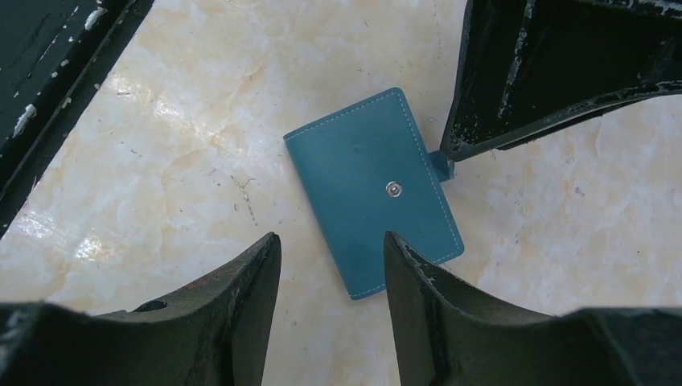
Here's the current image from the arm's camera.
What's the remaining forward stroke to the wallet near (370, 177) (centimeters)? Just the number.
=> 5.3
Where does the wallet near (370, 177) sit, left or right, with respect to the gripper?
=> right
